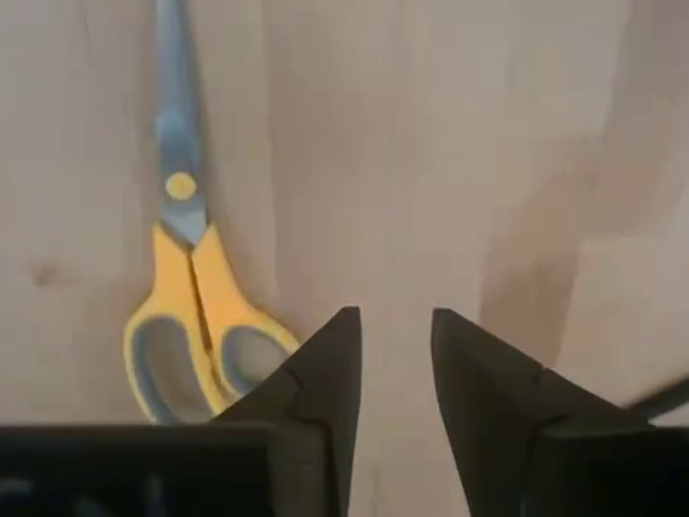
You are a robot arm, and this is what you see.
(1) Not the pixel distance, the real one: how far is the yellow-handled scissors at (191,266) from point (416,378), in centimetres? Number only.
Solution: 12
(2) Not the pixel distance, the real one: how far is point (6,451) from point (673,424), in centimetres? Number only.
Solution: 33
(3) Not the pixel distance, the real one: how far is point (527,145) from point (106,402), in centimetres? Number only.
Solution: 22
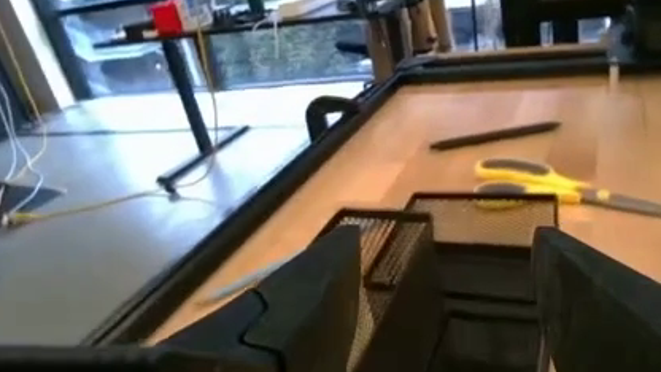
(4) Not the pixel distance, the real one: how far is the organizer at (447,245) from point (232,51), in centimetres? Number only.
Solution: 383
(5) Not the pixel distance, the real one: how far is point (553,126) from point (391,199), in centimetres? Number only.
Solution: 21
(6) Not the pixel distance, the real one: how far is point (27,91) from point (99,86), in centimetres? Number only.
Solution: 52
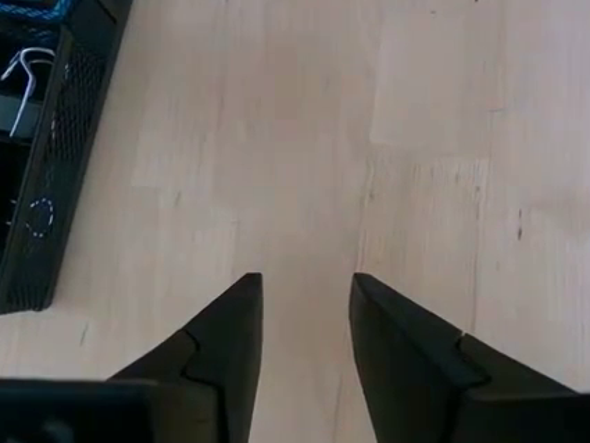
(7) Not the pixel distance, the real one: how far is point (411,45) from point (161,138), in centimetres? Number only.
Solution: 11
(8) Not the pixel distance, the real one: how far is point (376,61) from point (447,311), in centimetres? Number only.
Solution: 10
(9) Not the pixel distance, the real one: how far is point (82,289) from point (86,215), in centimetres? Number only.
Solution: 3
